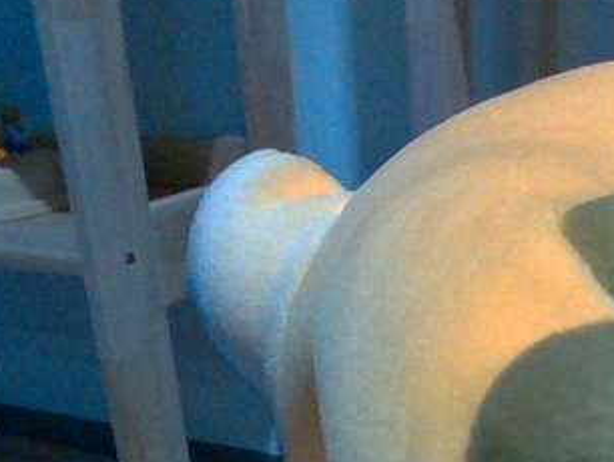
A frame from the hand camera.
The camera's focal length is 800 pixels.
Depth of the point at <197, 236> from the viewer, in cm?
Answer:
Around 17.7cm.
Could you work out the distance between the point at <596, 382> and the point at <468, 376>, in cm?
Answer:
Around 1.2cm.
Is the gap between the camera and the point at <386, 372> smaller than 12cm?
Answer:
Yes.
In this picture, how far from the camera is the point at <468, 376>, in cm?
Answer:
Around 6.3cm.
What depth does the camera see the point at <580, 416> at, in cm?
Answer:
Around 5.1cm.
